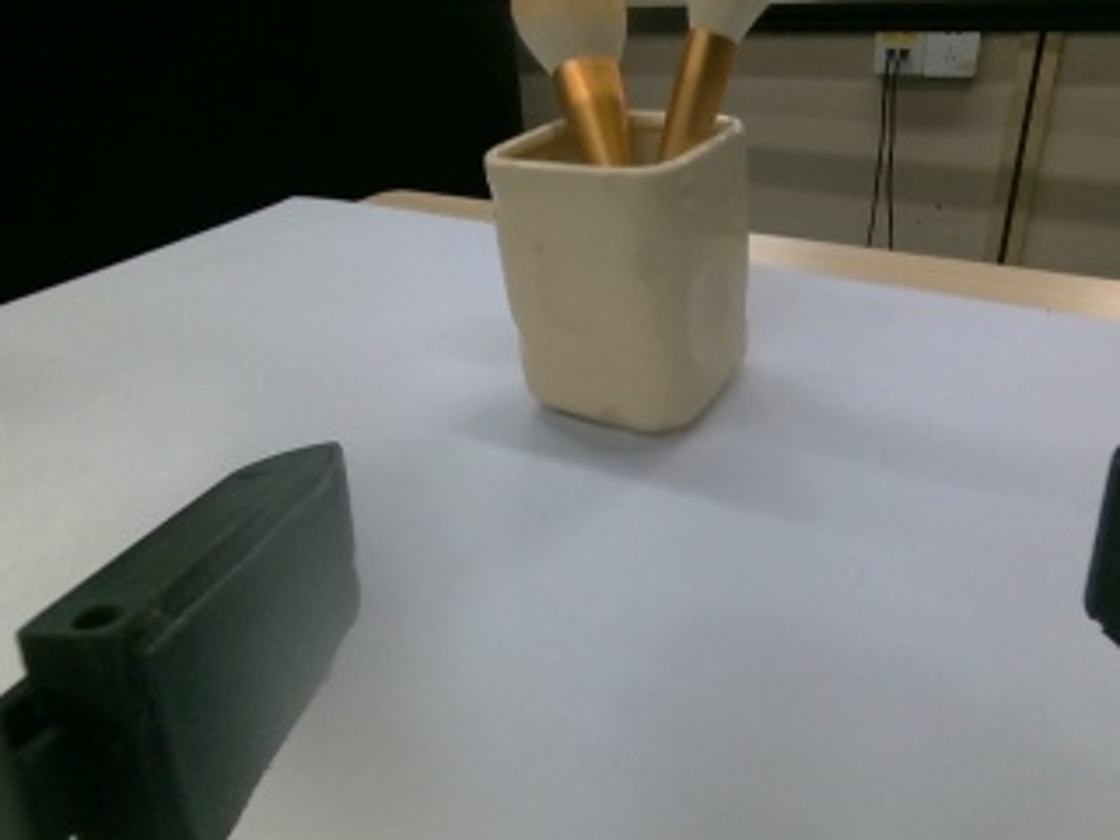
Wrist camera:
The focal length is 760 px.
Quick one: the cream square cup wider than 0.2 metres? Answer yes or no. no
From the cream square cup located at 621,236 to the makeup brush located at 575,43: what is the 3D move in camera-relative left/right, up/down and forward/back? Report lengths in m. left 0.019; up 0.084; forward 0.037
